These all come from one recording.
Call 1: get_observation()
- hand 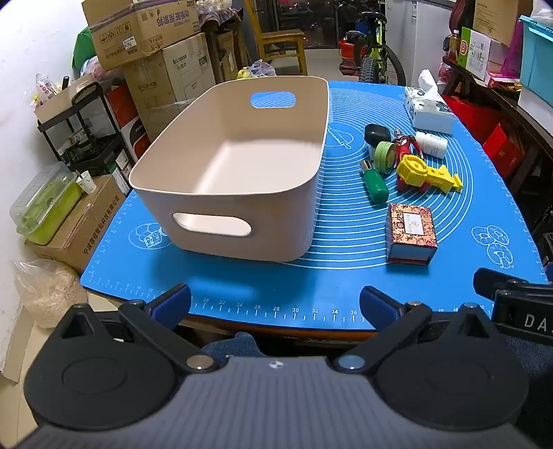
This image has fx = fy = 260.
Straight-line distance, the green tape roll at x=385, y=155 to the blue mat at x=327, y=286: 0.210 m.
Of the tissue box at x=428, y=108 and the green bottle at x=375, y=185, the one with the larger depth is the tissue box.
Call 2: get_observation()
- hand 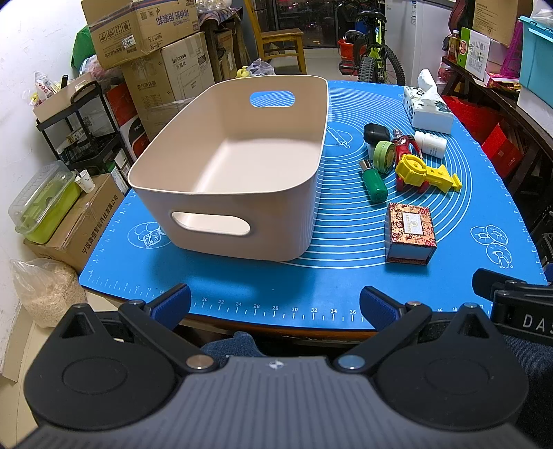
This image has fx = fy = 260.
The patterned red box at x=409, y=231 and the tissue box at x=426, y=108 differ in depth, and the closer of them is the patterned red box.
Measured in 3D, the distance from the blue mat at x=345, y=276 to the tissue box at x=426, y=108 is 0.401 m.
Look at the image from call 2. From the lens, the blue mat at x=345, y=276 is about 0.273 m away.
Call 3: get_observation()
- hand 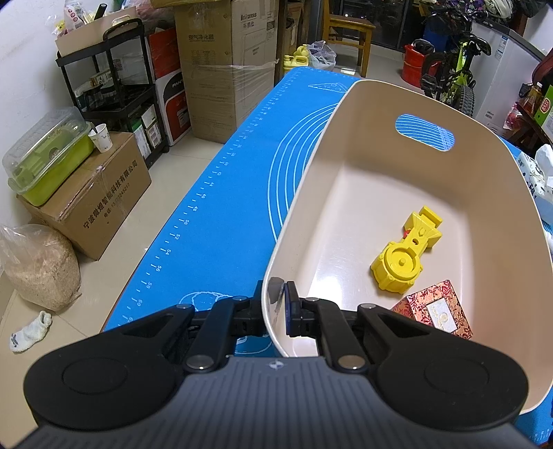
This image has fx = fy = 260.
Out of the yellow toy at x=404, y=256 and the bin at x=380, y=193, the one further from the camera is the bin.
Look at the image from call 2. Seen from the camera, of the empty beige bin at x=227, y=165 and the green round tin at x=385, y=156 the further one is the empty beige bin.
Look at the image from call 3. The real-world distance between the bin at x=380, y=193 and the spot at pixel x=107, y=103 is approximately 0.975 m.
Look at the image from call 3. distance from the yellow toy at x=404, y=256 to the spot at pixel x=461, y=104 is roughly 0.650 m
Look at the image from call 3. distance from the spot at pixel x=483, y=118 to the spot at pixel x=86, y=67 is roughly 2.044 m
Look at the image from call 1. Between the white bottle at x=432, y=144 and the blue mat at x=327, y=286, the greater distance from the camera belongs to the white bottle.
